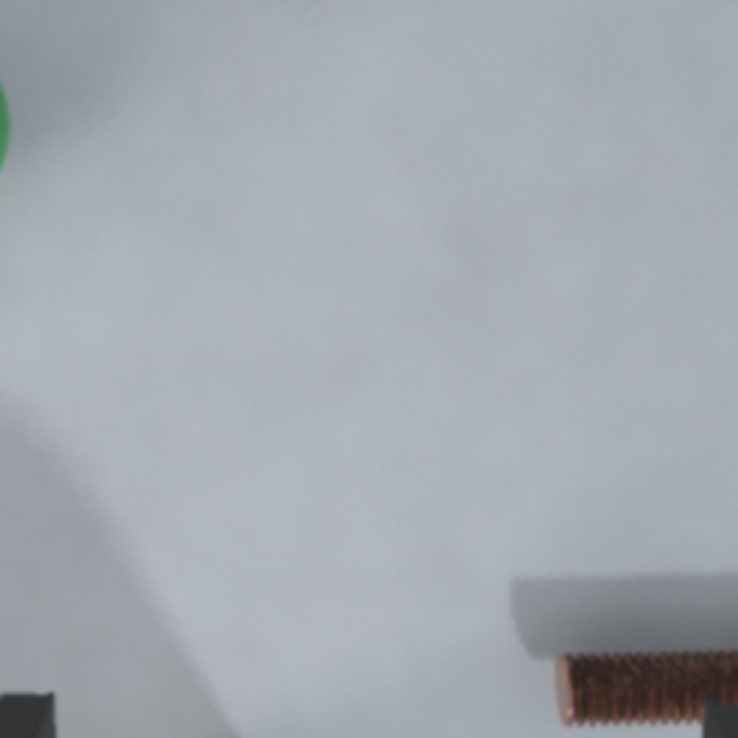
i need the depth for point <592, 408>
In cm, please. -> 29 centimetres
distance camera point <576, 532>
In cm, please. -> 29 centimetres
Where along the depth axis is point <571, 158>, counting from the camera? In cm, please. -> 27 centimetres
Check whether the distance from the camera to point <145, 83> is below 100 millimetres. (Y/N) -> N
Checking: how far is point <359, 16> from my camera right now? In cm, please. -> 26 centimetres
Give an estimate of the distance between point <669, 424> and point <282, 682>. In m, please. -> 0.11 metres
